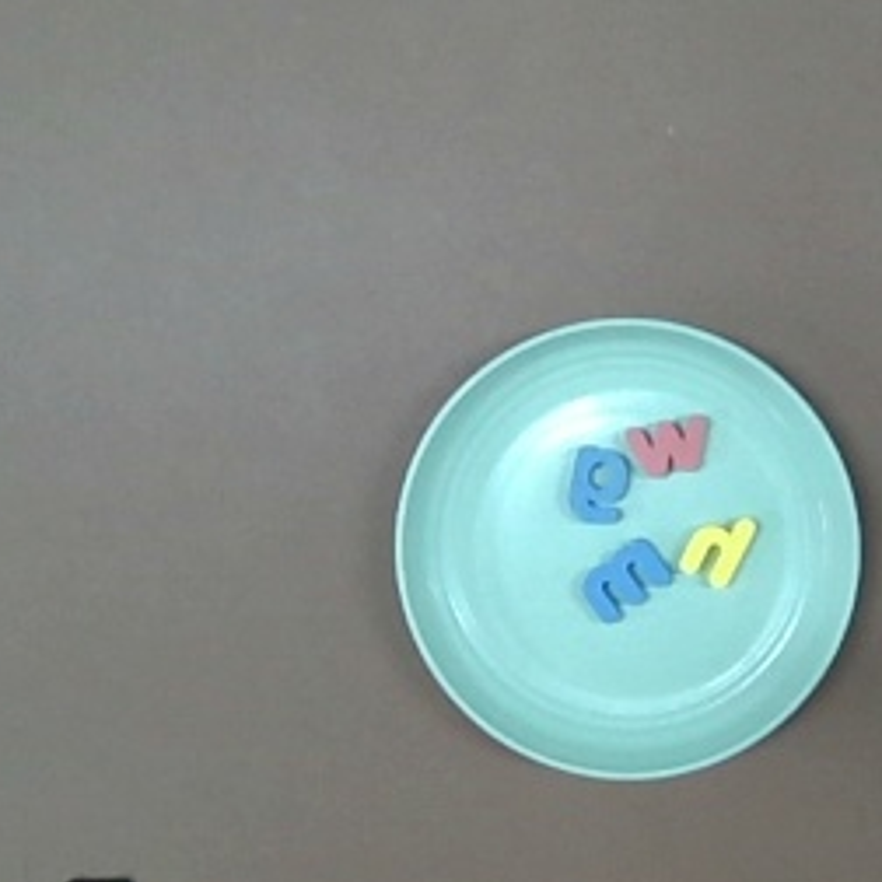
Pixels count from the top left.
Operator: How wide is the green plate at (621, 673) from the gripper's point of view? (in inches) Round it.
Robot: Best guess: 8 inches.
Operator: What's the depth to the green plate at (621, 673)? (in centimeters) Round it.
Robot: Close to 60 centimeters.
